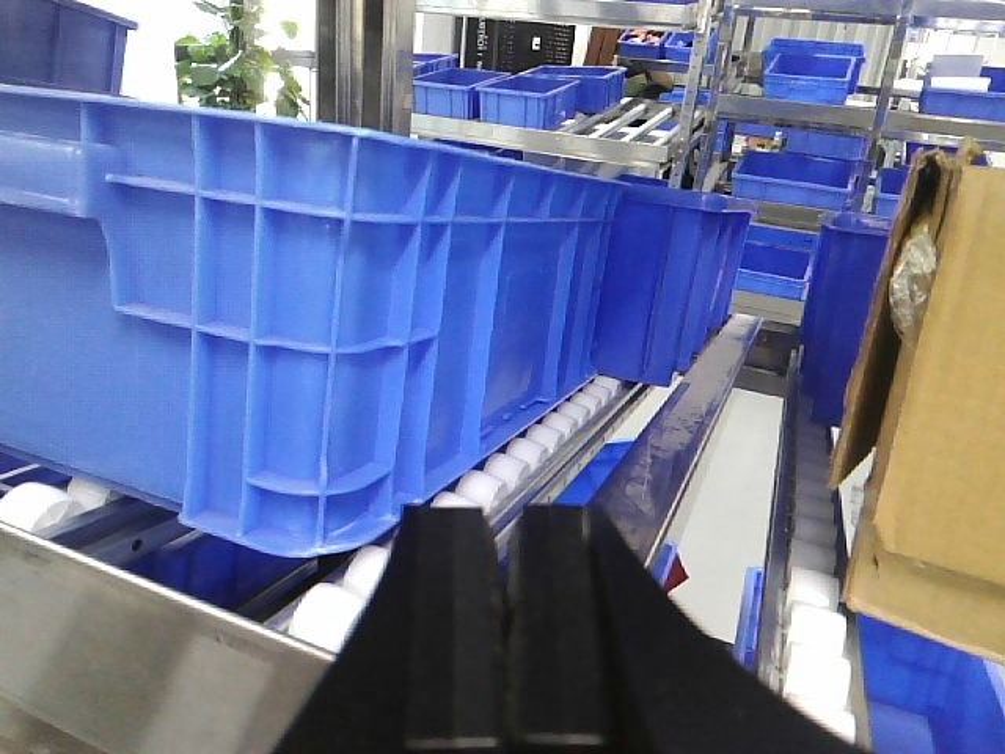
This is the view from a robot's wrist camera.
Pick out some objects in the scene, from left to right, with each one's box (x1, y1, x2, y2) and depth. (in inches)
blue plastic bin: [0, 0, 137, 94]; 46.7 in
blue plastic bin: [0, 86, 622, 556]; 11.7 in
blue plastic bin: [477, 75, 579, 129]; 106.1 in
blue plastic bin: [594, 176, 752, 385]; 25.9 in
blue plastic bin: [763, 53, 856, 104]; 97.6 in
blue plastic bin: [802, 212, 890, 426]; 24.2 in
brown cardboard box: [831, 152, 1005, 661]; 12.7 in

